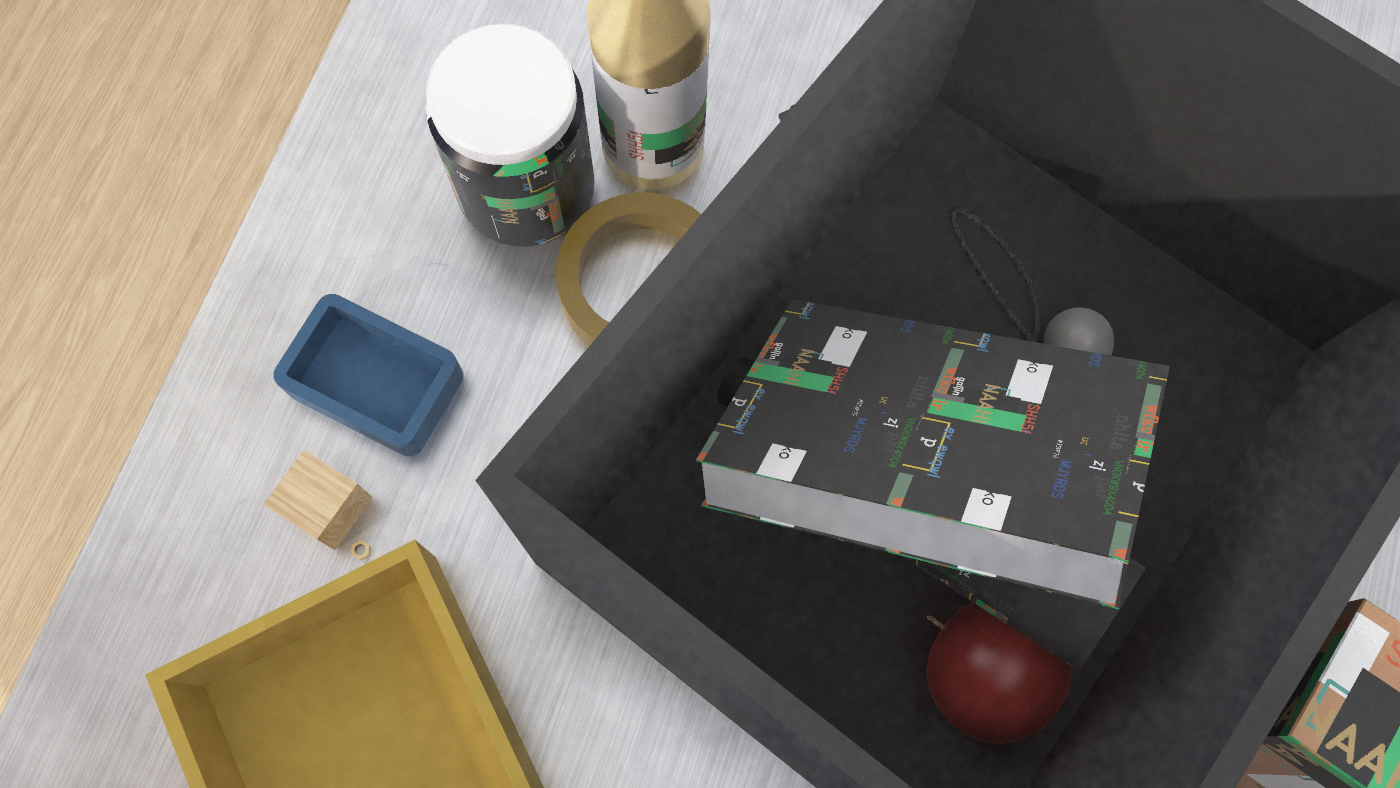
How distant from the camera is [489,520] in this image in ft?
2.280

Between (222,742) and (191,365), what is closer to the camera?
(222,742)

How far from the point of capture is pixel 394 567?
632mm

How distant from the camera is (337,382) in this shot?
714 mm

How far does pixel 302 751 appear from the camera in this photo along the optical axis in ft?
2.143

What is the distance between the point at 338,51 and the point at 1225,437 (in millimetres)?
604

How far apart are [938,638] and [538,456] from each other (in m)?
0.262

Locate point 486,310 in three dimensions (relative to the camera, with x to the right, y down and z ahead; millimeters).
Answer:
(-130, -51, 732)

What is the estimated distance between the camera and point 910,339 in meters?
0.617

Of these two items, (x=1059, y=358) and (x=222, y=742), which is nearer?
(x=1059, y=358)

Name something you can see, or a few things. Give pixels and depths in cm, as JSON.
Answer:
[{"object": "jar", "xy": [511, 133], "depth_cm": 63.4}, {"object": "ball", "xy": [1080, 331], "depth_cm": 69.1}]

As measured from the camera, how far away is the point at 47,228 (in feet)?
5.117

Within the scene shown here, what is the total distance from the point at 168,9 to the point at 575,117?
1.258m

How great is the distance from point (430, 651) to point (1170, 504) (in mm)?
433

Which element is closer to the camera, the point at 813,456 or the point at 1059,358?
the point at 813,456

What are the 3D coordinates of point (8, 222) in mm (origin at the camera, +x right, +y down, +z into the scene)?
(-896, -222, 1561)

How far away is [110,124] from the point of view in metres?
1.604

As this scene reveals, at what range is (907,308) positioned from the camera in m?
0.735
